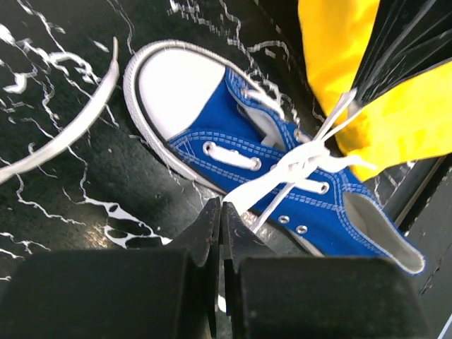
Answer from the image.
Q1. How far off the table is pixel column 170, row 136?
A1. Pixel column 170, row 136 is 3.6 centimetres above the table.

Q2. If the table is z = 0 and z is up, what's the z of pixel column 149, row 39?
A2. Measured up from the table, pixel column 149, row 39 is at 0.0 centimetres.

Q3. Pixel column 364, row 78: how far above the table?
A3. Pixel column 364, row 78 is 8.2 centimetres above the table.

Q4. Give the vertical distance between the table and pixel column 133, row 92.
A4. Pixel column 133, row 92 is 3.5 centimetres above the table.

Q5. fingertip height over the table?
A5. The fingertips are 8.2 centimetres off the table.

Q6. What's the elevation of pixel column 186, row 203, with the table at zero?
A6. Measured up from the table, pixel column 186, row 203 is at 0.0 centimetres.

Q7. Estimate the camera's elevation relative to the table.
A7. The lens's height over the table is 22.4 centimetres.

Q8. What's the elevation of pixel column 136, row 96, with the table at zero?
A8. Measured up from the table, pixel column 136, row 96 is at 3.5 centimetres.

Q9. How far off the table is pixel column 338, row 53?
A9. Relative to the table, the height of pixel column 338, row 53 is 2.4 centimetres.

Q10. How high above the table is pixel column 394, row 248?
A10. Measured up from the table, pixel column 394, row 248 is at 6.6 centimetres.

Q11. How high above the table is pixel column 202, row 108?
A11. Measured up from the table, pixel column 202, row 108 is at 4.4 centimetres.

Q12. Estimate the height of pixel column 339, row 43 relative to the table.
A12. Pixel column 339, row 43 is 2.6 centimetres above the table.

